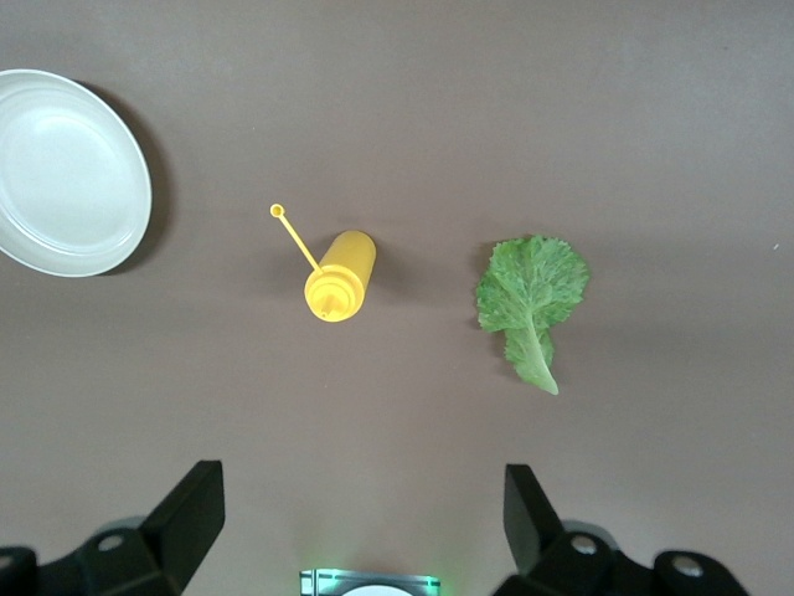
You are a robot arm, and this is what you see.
Prompt: Teleop check — nudging the hand 23 cm forward, would it still be short of the lettuce leaf located at (530, 288)? Return a boolean.
Response: True

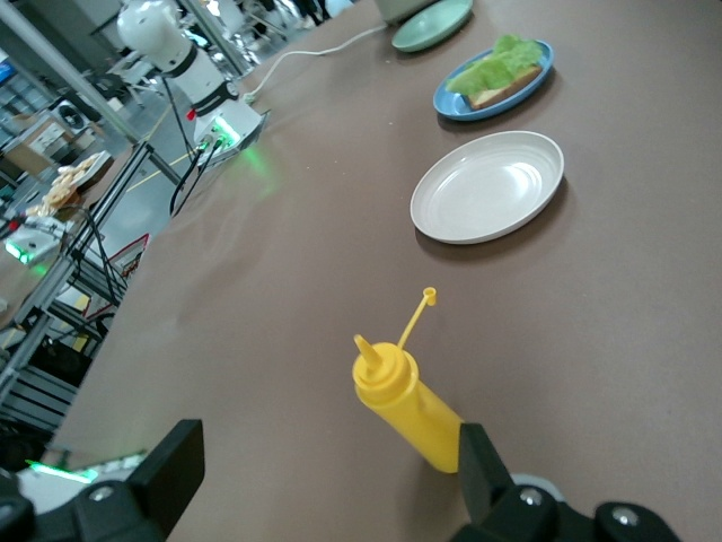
Prompt: Teleop check — nudging the hand 5 cm forward, would it still be short of the yellow squeeze bottle located at (389, 388)? Return a boolean.
Response: True

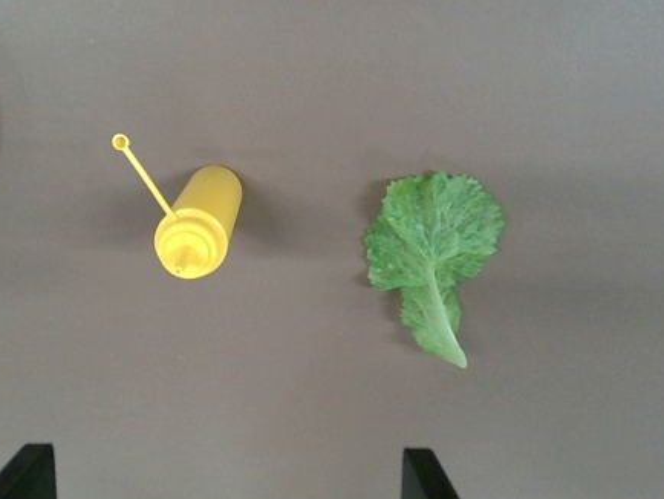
Prompt: Teleop check — nudging the hand 10 cm forward, would it still be short of the lettuce leaf located at (433, 234)? Return a boolean.
Response: True

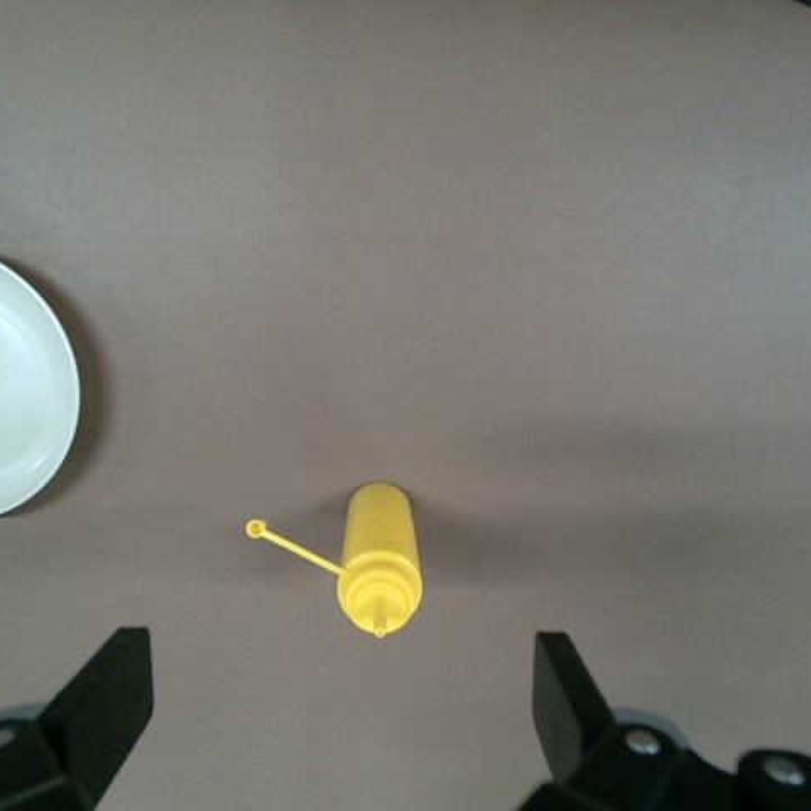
Prompt: Teleop check — nudging the hand 9 cm forward, would it still be short of the yellow squeeze bottle located at (381, 587)? Return a boolean.
Response: True

